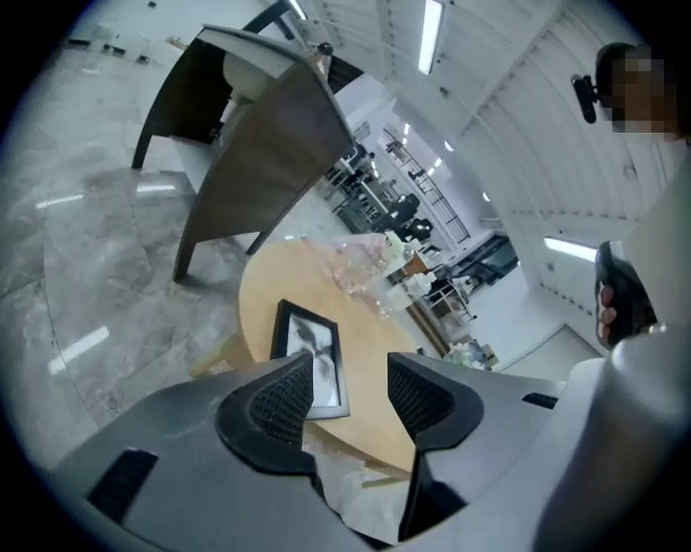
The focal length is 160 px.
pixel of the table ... x=367, y=362
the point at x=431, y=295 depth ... 396.7 centimeters
